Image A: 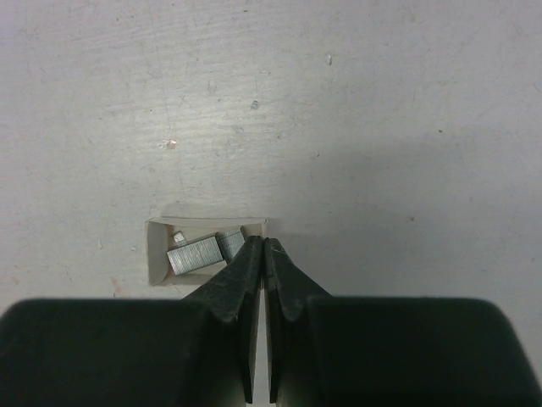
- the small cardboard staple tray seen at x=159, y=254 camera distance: 15.9 cm
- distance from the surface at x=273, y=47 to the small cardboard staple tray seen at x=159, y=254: 10.9 cm
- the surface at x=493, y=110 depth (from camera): 14.5 cm
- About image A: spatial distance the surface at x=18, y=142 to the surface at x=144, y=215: 7.1 cm
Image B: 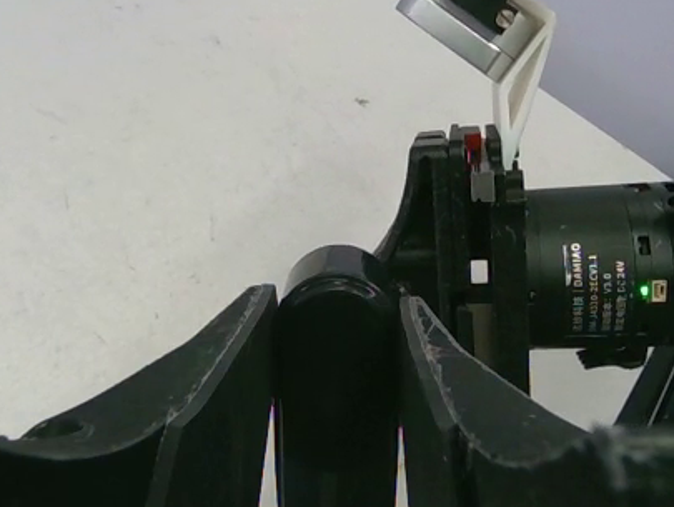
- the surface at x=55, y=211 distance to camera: 44.3 cm
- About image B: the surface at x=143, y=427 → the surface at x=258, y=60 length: 55.0 cm
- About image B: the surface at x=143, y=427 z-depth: 7.1 cm
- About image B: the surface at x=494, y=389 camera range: 8.5 cm
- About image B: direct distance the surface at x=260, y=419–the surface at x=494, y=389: 3.0 cm
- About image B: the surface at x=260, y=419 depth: 7.9 cm
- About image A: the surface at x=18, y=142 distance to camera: 15.9 cm
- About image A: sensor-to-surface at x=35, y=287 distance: 16.9 cm
